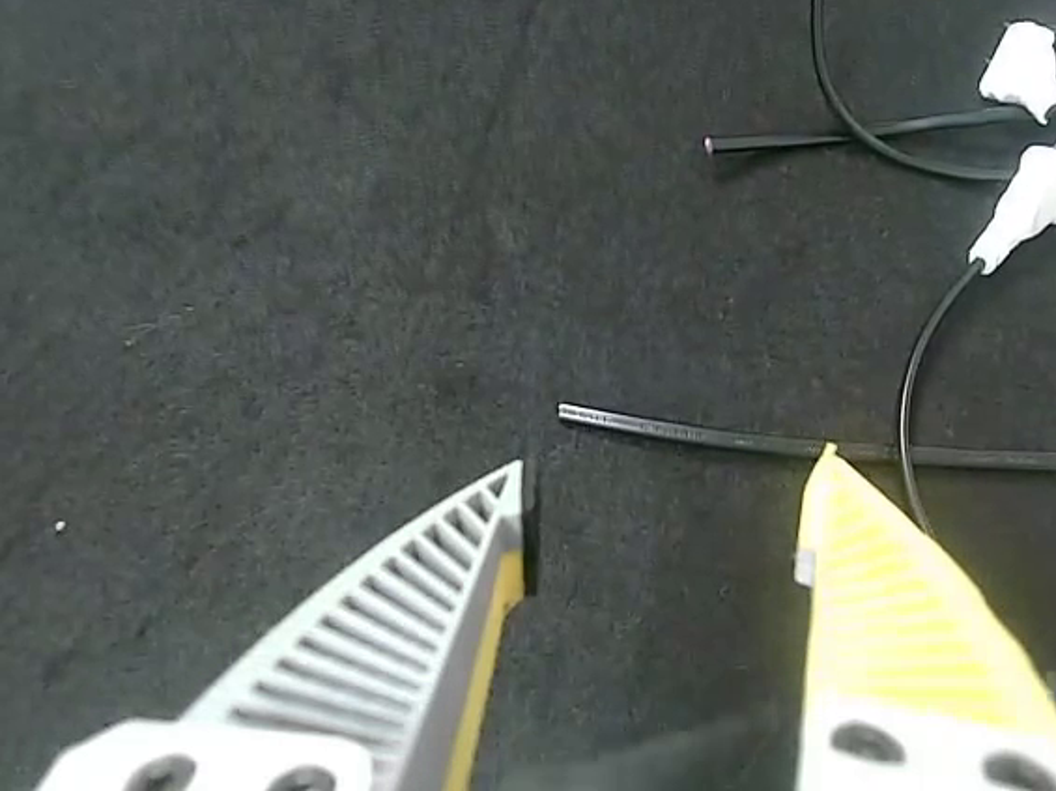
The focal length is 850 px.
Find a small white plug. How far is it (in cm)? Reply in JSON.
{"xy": [1036, 201], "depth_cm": 24.1}
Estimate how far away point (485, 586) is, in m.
0.104
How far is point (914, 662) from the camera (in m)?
0.086
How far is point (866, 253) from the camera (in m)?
0.247
